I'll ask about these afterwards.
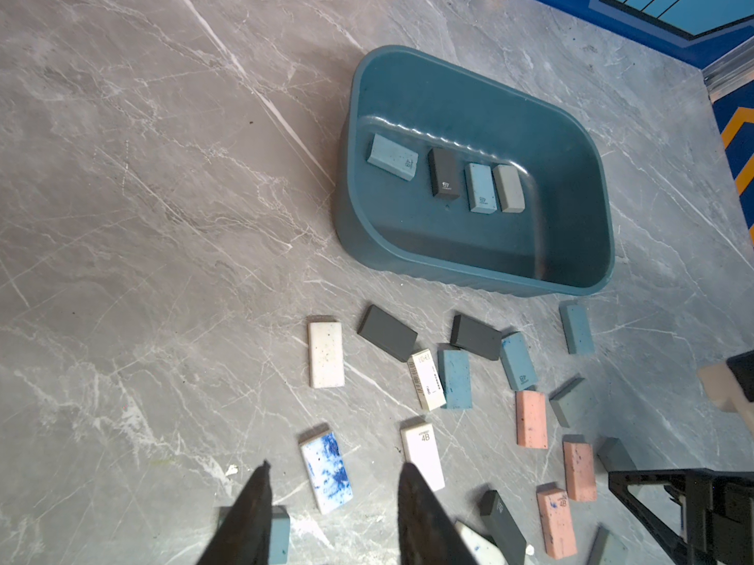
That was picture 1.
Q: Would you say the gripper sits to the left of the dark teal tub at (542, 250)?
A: Yes
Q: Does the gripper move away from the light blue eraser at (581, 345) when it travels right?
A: No
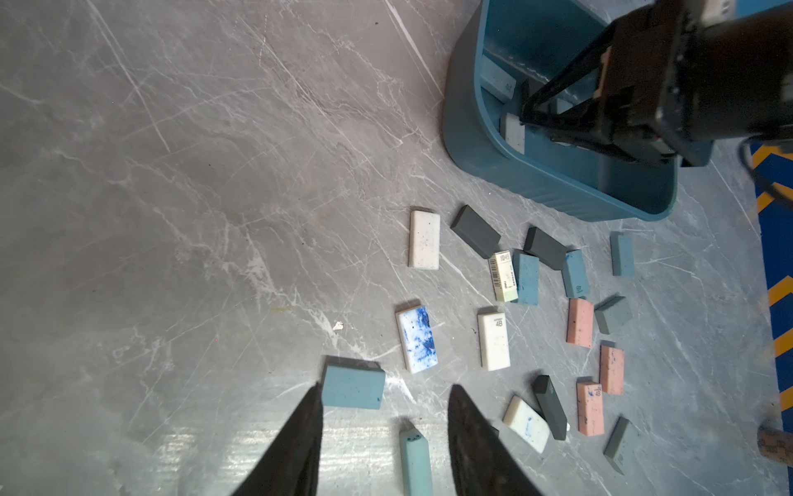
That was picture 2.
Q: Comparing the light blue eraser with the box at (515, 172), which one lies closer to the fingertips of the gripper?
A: light blue eraser
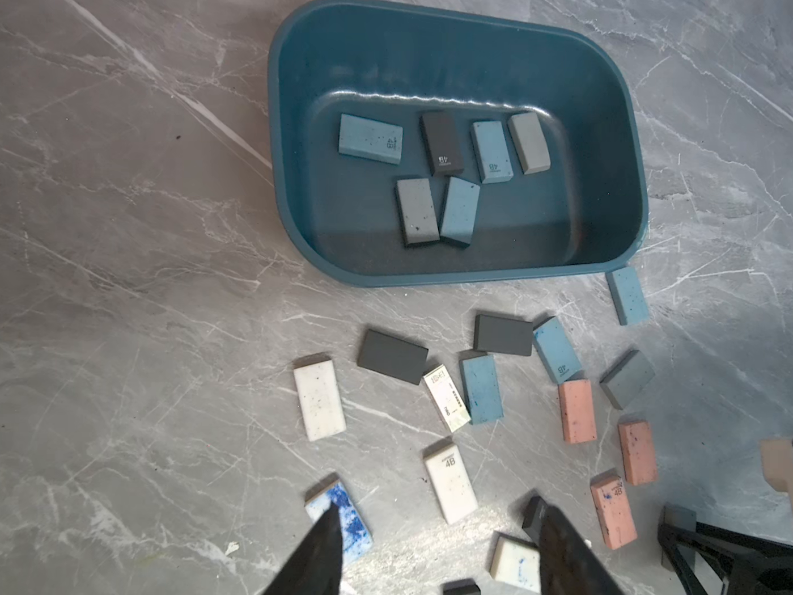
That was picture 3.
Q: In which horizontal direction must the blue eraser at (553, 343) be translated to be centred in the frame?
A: left
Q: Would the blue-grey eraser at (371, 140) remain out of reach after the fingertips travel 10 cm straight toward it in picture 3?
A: Yes
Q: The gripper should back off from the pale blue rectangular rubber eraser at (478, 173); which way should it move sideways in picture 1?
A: left
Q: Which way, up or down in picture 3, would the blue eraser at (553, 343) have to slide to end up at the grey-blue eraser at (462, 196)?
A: up
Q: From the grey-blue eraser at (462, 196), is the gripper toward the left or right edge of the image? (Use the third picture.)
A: left
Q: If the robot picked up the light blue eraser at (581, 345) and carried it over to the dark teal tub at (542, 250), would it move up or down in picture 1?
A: up
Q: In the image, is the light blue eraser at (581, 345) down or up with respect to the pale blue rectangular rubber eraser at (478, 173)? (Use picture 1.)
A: down
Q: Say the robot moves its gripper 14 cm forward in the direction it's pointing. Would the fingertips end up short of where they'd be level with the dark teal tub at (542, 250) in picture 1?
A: Yes
